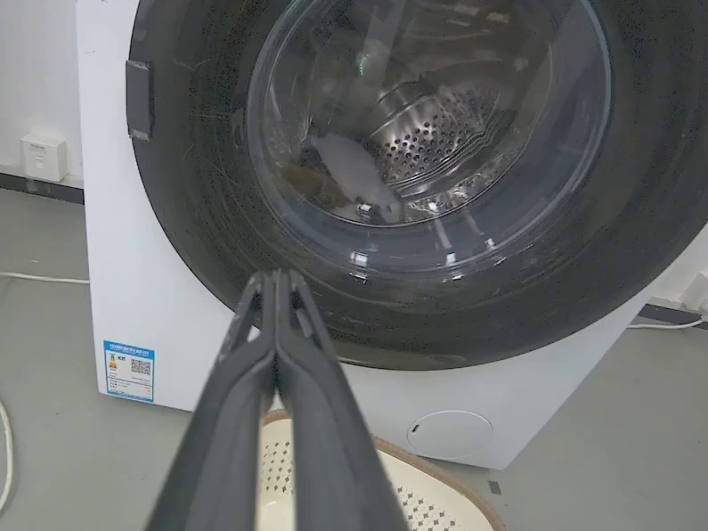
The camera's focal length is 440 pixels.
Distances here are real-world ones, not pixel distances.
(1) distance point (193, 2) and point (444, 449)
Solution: 63.7cm
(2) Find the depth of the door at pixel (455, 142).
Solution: 44.0cm
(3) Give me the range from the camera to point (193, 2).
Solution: 30.9cm
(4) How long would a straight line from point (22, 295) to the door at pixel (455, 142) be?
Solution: 79.2cm
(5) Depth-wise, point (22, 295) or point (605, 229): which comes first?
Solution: point (605, 229)
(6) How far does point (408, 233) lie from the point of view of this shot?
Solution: 48.3cm
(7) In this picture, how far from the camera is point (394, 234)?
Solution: 48.4cm
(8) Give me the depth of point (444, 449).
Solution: 66.4cm
